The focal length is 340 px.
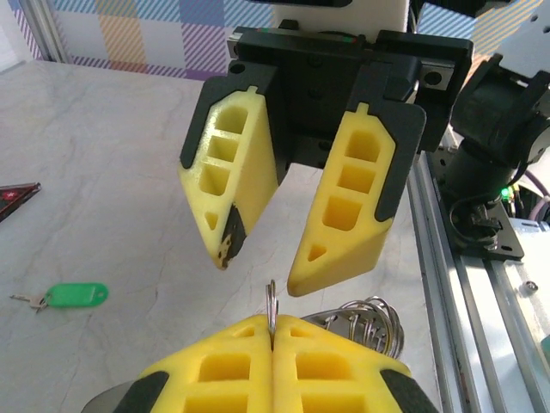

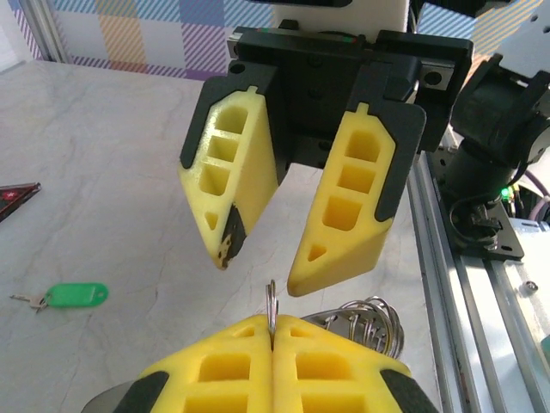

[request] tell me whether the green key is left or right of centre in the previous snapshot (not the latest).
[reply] Left.
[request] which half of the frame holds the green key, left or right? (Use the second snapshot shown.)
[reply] Left.
